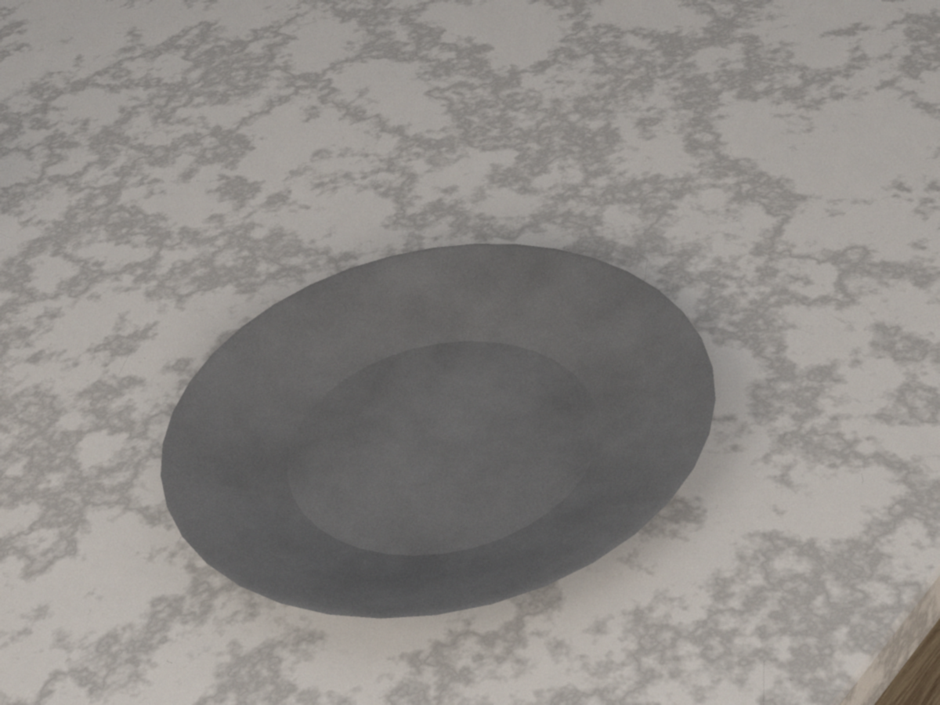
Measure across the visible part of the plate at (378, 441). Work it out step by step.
Physical size ≈ 24.3 cm
Edges: (163, 485), (713, 375)
Size in pixels = sqrt((713 - 163)^2 + (485 - 375)^2) = 561 px
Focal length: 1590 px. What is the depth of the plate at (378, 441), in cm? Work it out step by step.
Depth = focal length * physical size / size in pixels = 1590 * 24.3 / 561 = 68.9 cm
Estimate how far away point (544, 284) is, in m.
0.771
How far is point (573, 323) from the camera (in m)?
0.754
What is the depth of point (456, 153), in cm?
91.2
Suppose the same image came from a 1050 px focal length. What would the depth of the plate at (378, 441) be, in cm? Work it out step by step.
Depth = focal length * physical size / size in pixels = 1050 * 24.3 / 561 = 45.5 cm
